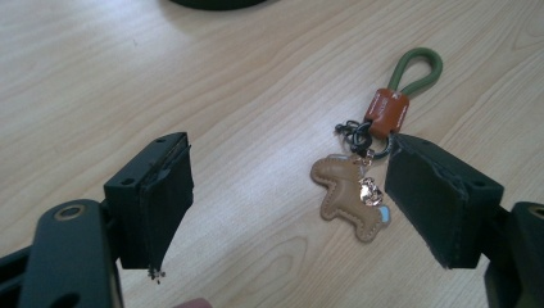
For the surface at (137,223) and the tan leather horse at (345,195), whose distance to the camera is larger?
the tan leather horse at (345,195)
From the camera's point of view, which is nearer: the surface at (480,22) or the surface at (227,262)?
the surface at (227,262)
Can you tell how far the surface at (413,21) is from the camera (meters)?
0.259 m
